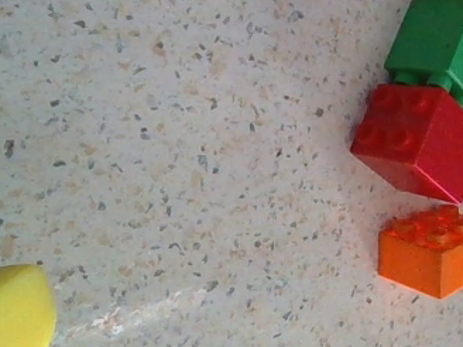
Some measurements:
[request] Imagine wiping the image blank with a sideways stroke beginning at the left border. Does the orange brick at (x=442, y=248) vanish ahead of the centre point?
[reply] no
[request] Which vertical rule-of-thirds line is the orange brick at (x=442, y=248) farther from: right or left?
[reply] left
